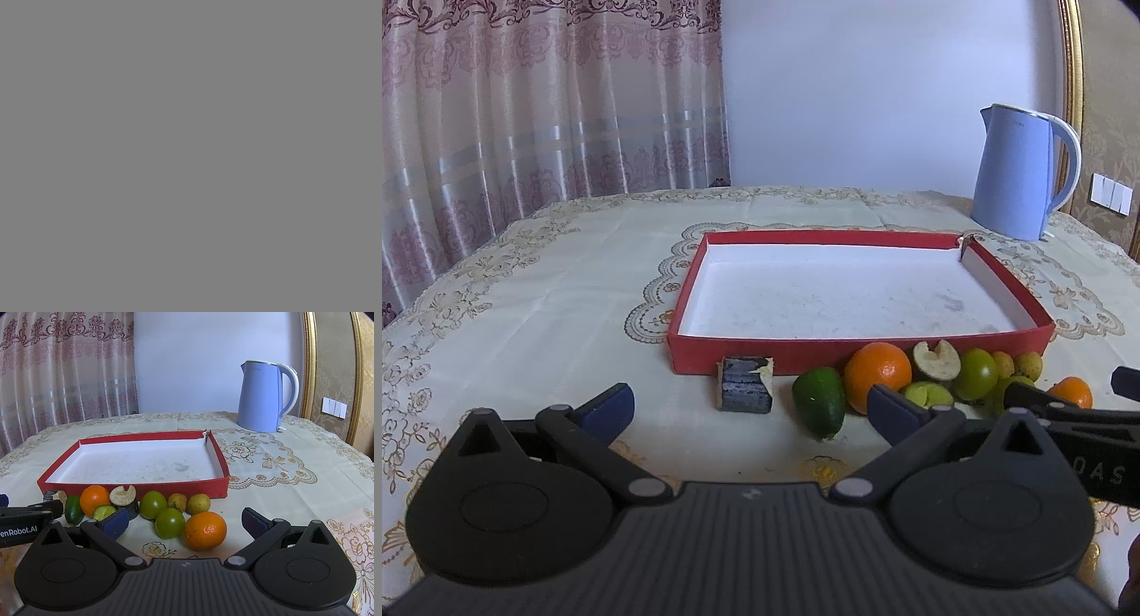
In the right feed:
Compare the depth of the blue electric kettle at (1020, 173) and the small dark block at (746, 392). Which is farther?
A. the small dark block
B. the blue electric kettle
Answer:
B.
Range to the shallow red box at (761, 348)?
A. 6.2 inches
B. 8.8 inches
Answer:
B.
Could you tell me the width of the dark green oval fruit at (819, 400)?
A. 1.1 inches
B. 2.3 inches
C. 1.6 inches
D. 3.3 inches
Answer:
A.
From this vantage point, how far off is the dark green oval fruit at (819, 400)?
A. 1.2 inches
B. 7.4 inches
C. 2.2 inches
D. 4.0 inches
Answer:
B.
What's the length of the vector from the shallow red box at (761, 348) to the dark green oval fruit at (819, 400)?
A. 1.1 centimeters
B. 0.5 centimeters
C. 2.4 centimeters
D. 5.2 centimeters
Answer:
D.
